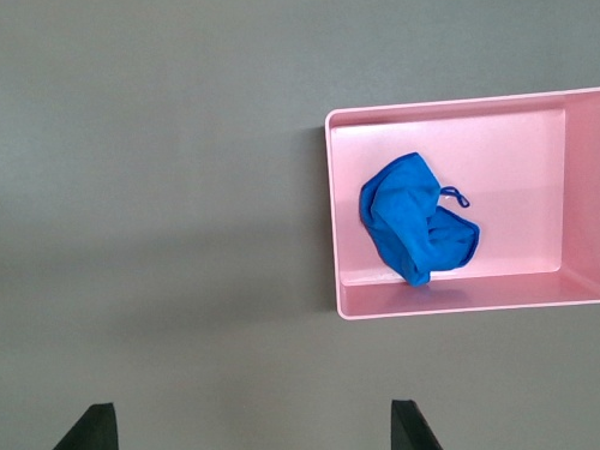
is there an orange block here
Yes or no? No.
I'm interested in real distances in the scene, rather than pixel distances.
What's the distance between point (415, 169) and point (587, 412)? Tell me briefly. Roughly 44.1 cm.
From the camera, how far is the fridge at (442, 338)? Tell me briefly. I can't spot any fridge.
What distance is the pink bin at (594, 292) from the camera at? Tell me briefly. The camera is 55.4 cm from the pink bin at (594, 292).
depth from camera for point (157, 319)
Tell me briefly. Looks like 65.4 cm.
